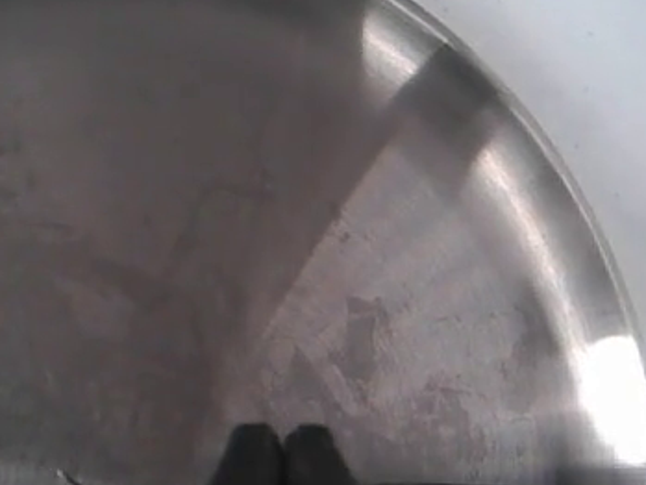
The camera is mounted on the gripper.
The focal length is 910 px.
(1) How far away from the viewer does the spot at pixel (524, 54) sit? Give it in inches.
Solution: ~10.1 inches.
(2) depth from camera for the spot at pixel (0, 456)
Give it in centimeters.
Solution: ~17.7 centimeters.
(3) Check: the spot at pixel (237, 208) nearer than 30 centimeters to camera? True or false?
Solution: True.
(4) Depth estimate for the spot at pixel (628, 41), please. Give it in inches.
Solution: ~10.8 inches.
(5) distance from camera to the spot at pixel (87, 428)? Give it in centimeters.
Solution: ~18.5 centimeters.
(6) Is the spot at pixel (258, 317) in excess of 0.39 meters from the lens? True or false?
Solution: False.
